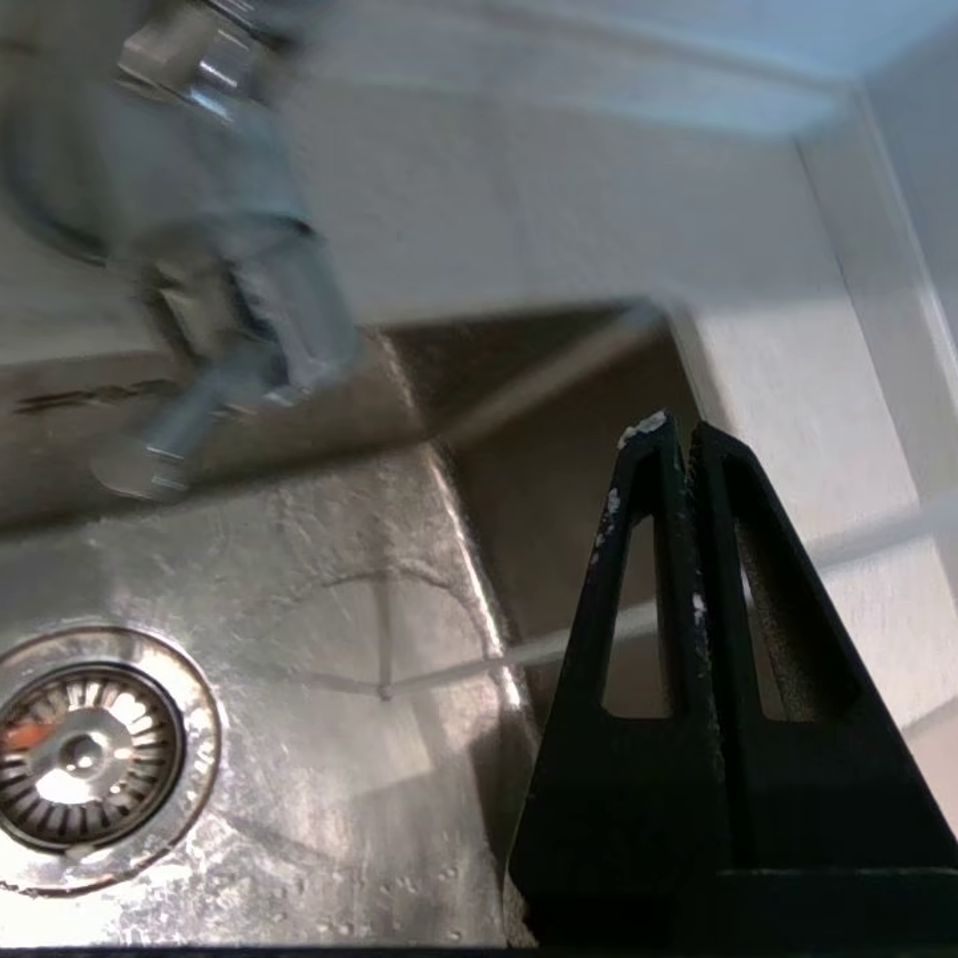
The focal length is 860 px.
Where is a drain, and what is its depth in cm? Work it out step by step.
Pixel: (80, 733)
Opposite edges: (75, 631), (75, 890)
Apparent span = 890 − 631 = 259 px
Actual span ≈ 11.5 cm
Distance = focal length × actual span / apparent span = 860 × 11.5 / 259 = 38.2 cm
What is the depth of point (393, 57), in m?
0.351
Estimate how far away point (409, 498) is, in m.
0.530
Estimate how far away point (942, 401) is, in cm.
52.7
